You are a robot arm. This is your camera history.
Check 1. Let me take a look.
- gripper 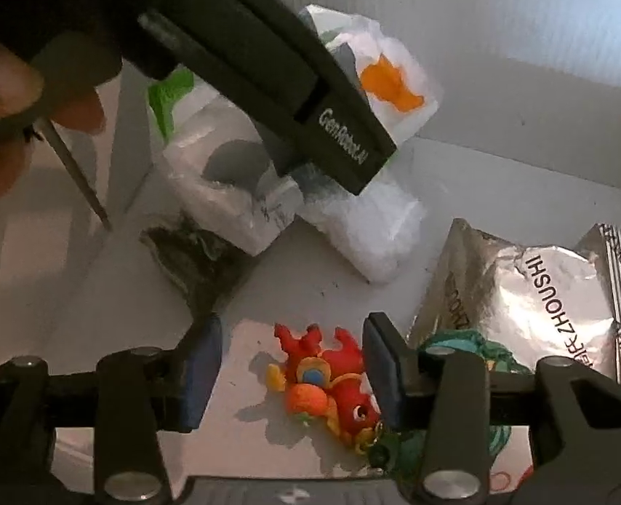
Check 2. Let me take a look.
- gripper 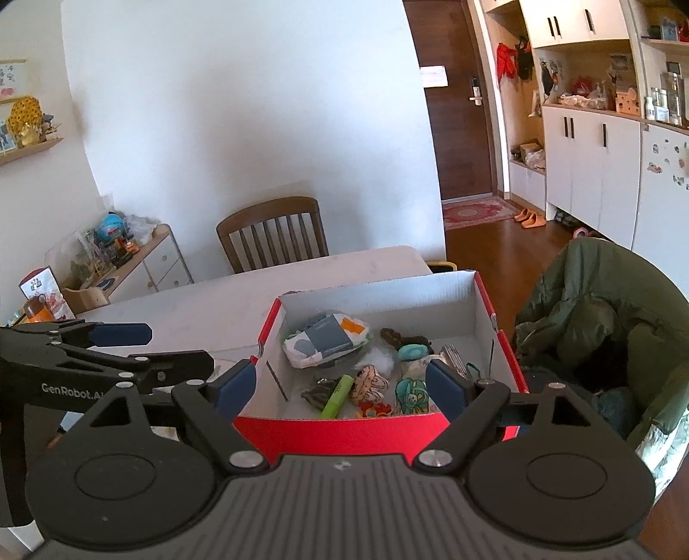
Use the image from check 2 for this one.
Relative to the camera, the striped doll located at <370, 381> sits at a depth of 370 mm.
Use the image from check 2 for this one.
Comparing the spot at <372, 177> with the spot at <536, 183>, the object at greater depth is the spot at <536, 183>.
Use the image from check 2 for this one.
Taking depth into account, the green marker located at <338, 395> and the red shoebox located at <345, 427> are 120 mm apart.
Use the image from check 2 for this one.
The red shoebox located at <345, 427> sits 252 mm from the camera.
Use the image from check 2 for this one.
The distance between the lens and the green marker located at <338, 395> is 371 mm.
